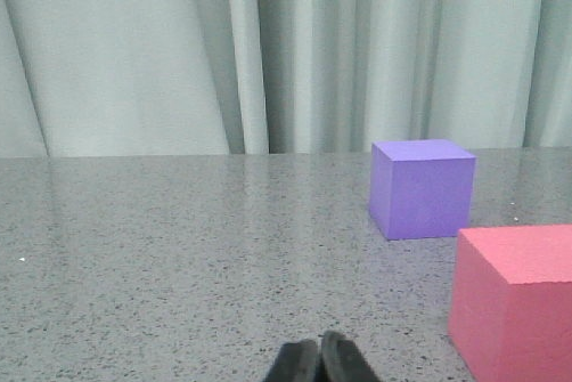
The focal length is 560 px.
I'd like to know the width of the purple cube at (422, 186). (Unit: mm) Roughly is fine. 81 millimetres
How far from the pink-red cube at (547, 310) is the purple cube at (422, 186), in mm? Roughly is fine. 185 millimetres
